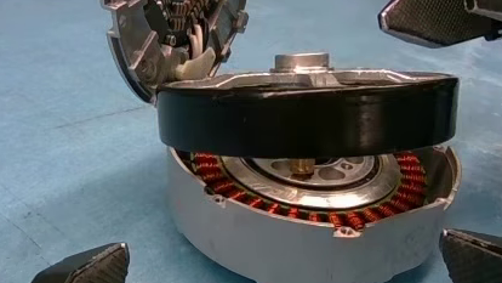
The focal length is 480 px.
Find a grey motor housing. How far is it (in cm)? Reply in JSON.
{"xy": [312, 250], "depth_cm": 12.2}
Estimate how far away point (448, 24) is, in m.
0.172
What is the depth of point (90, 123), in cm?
21.9
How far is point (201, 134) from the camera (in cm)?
12.1
